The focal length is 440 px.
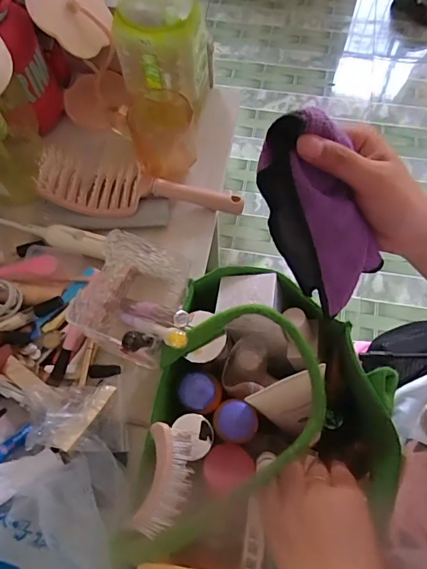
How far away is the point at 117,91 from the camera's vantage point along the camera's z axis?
0.613m

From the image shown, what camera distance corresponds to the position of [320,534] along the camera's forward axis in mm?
293

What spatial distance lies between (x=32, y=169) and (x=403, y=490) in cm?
50.2

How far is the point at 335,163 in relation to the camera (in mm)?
273

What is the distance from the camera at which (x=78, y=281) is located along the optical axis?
472 mm

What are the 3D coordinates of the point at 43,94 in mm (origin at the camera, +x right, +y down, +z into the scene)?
(-211, -236, 543)

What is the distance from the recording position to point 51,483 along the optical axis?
0.366 meters

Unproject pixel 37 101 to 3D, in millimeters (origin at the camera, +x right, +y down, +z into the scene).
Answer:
(-218, -226, 541)

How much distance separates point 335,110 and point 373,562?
1400 mm

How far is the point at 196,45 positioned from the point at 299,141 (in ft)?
0.973

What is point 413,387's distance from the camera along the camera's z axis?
1.401ft

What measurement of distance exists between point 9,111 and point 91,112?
5.24 inches

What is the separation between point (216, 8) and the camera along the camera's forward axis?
1.639 metres

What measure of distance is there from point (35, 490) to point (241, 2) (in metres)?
1.865

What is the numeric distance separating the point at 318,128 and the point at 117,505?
13.52 inches

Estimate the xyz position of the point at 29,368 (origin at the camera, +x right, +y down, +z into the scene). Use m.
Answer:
(-0.187, 0.085, 0.445)

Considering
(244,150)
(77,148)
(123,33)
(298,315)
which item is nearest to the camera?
(298,315)

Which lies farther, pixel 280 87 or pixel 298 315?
pixel 280 87

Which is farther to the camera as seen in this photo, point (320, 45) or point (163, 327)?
point (320, 45)

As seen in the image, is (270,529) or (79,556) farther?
(79,556)

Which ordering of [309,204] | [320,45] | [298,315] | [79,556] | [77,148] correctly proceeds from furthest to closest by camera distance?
[320,45]
[77,148]
[298,315]
[79,556]
[309,204]

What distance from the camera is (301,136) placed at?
10.61 inches

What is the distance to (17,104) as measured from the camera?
1.601ft
